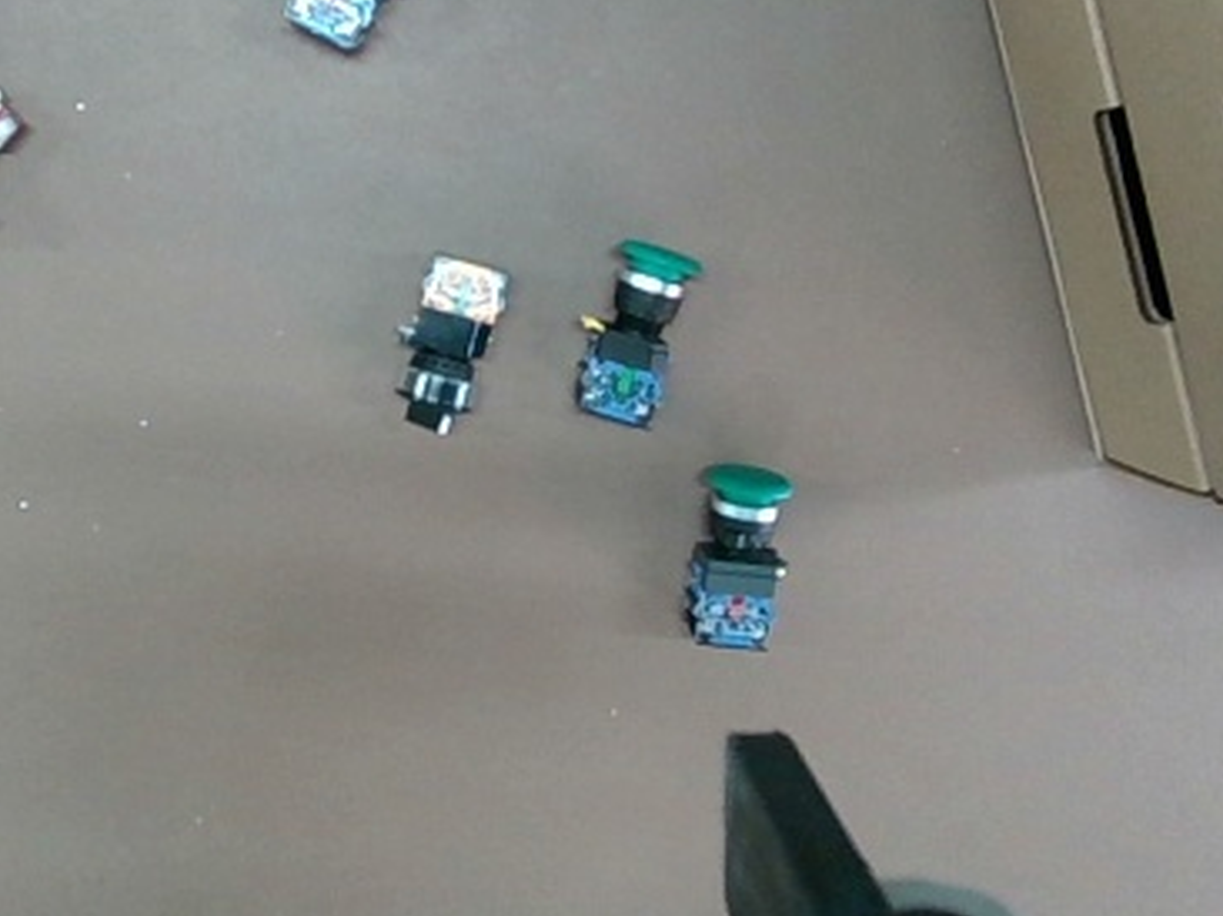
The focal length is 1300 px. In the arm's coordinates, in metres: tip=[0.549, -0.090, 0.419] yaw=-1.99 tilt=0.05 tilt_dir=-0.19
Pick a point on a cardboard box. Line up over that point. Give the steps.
Cardboard box: pixel (1134, 8)
Where the gripper would land: (411, 381)
Offset right in the picture ≈ 0.273 m
Offset up in the picture ≈ 0.146 m
Picture right, in the arm's axes = (cos(yaw), sin(yaw)) = (cos(-1.99), sin(-1.99)) = (-0.407, -0.913)
Picture up, in the arm's axes = (-sin(yaw), cos(yaw)) = (0.913, -0.407)
Move = offset right · picture right + offset up · picture up = 0.273 · (-0.407, -0.913) + 0.146 · (0.913, -0.407) = (0.022, -0.309) m
Goal = tip + move = (0.549, -0.090) + (0.022, -0.309) = (0.571, -0.399) m
Length of the move = √(0.022² + (-0.309)²) = 0.310 m
Lined up before moving (within 0.02 m)? 0.310 ≥ 0.02, so no
